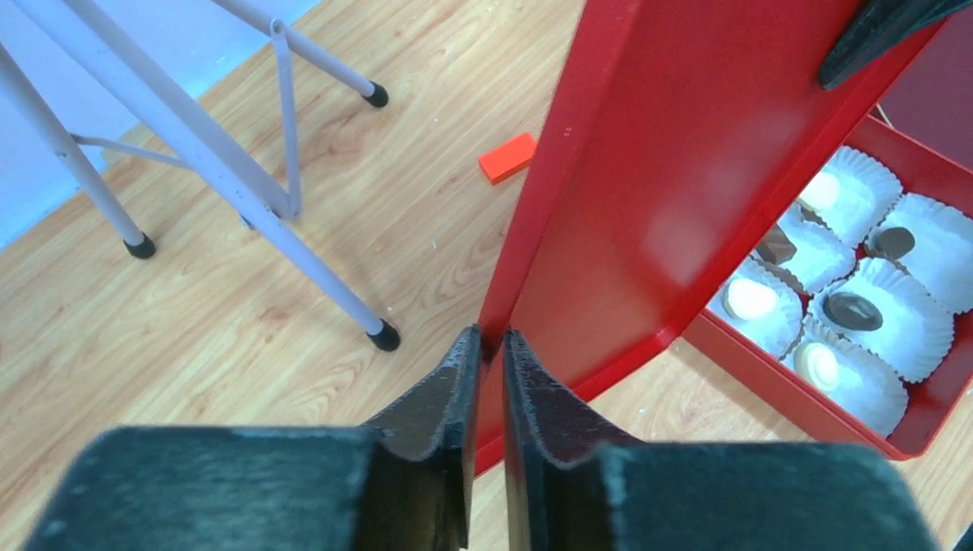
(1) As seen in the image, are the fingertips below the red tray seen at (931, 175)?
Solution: Yes.
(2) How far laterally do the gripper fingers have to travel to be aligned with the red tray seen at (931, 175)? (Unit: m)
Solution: Right by 0.326 m.
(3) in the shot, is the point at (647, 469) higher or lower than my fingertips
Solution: Lower.
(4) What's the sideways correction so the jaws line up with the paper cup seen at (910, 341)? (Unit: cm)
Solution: Right by 29.6 cm.
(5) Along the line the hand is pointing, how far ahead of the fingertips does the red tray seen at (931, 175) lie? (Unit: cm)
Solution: 21.1 cm.
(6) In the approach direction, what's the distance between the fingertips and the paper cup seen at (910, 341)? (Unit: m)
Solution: 0.106 m.
